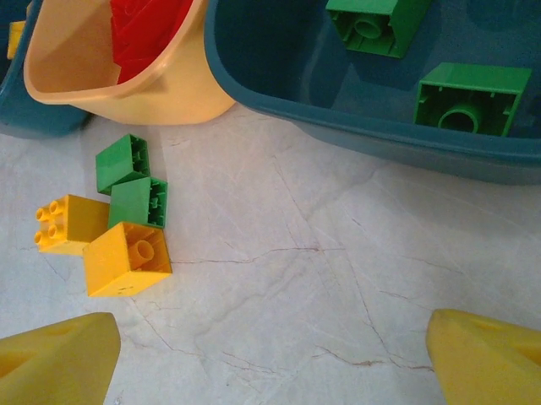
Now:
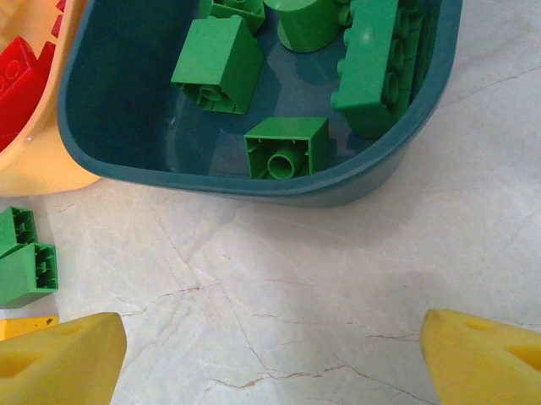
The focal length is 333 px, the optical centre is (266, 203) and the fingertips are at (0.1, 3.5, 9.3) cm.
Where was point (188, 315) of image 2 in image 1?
[302, 275]
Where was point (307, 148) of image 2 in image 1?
[510, 104]
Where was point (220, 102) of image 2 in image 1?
[372, 41]
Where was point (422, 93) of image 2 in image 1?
out of view
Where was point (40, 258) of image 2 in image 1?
[153, 193]
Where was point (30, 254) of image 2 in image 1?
[145, 187]
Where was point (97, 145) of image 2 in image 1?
[242, 70]
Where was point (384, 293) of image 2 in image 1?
out of view
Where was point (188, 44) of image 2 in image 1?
out of view
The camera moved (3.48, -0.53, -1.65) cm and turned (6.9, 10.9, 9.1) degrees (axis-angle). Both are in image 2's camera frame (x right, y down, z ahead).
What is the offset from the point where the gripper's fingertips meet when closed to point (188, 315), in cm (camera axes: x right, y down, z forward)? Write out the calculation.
Match in image 1: (302, 275)
Lens distortion: small
With the camera's turn undone = (302, 275) rotated by (-6.9, -10.9, -9.1) degrees = (253, 316)
Disparity in x = 253 - 188 = 65 px
Pixels from centre = 253 - 266 = -13 px
Depth = (focal length × move right - pixels from centre × move ahead) / disparity = (333 × 3.48 - (-13) × (-1.65)) / 65 = (1158.84 - 21.45) / 65 = 1137.39 / 65 = 17.5 cm
Right of the camera = (x - centre x) × depth / focal length = (188 - 266) × 17.5 / 333 = -4.1 cm
Down from the camera = (y - centre y) × depth / focal length = (315 - 203) × 17.5 / 333 = 5.9 cm
From the fingertips = (right, down, depth) - fingertips = (-4.1, 5.9, 17.5) - (0.1, 3.5, 9.3) = (-4.2, 2.4, 8.2) cm
Would closing now pinch that exact spot? no
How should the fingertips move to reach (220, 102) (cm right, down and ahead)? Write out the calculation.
Match in image 1: (372, 41)
Lens distortion: small
With the camera's turn undone = (372, 41) rotated by (-6.9, -10.9, -9.1) degrees = (281, 84)
Disparity in x = 281 - 220 = 61 px
Pixels from centre = 281 - 266 = 15 px
Depth = (focal length × move right - pixels from centre × move ahead) / disparity = (333 × 3.48 - 15 × (-1.65)) / 61 = (1158.84 - (-24.75)) / 61 = 1183.59 / 61 = 19.4 cm
Right of the camera = (x - centre x) × depth / focal length = (220 - 266) × 19.4 / 333 = -2.7 cm
Down from the camera = (y - centre y) × depth / focal length = (102 - 203) × 19.4 / 333 = -5.9 cm
From the fingertips = (right, down, depth) - fingertips = (-2.7, -5.9, 19.4) - (0.1, 3.5, 9.3) = (-2.8, -9.4, 10.1) cm
Would closing now pinch that exact spot? no
